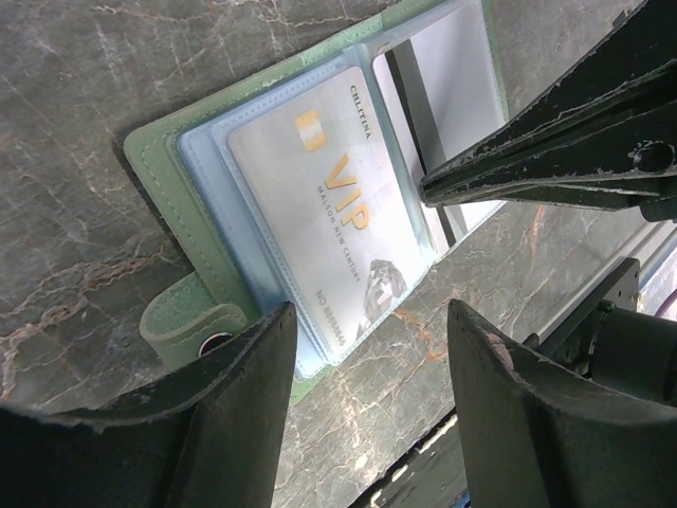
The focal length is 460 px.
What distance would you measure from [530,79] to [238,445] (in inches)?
9.10

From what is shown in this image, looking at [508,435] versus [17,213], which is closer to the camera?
[508,435]

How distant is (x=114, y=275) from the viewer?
12.3cm

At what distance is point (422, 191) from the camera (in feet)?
0.570

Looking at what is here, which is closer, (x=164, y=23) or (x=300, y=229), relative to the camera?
(x=164, y=23)

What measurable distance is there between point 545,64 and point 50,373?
26.2 centimetres

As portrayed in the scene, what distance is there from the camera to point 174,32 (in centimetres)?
12.2

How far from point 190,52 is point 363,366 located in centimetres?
13.0

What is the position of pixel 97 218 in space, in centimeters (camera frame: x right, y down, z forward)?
(-6.0, -0.9, 11.8)

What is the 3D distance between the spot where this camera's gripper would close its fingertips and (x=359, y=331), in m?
0.023

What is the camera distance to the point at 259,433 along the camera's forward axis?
10.4 centimetres

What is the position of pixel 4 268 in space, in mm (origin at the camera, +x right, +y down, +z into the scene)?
(-75, 3, 108)

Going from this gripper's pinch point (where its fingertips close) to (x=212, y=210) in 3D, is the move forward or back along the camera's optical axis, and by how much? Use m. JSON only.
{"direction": "back", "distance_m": 0.020}

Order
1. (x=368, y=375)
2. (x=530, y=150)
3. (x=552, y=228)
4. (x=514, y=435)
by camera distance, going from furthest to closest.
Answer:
(x=552, y=228) → (x=368, y=375) → (x=530, y=150) → (x=514, y=435)

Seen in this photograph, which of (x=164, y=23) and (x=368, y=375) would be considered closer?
(x=164, y=23)

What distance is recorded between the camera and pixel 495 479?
8.8cm

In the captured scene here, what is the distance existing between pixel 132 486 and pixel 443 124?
6.25 inches

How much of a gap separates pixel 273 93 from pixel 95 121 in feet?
0.151

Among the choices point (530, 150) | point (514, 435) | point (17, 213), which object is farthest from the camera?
point (530, 150)

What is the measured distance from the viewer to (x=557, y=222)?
288mm

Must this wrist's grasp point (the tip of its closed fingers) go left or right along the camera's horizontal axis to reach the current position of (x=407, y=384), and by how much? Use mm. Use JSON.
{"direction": "right", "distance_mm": 22}

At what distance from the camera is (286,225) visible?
141 millimetres

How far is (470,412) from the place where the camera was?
4.36 inches

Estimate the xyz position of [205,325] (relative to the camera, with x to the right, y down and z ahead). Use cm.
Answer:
(-3.7, 2.0, 13.1)

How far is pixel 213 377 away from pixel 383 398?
0.424 ft

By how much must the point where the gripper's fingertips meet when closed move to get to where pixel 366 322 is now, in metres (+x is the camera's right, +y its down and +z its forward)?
(0.000, 0.006, 0.022)

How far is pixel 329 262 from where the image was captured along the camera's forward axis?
154 mm
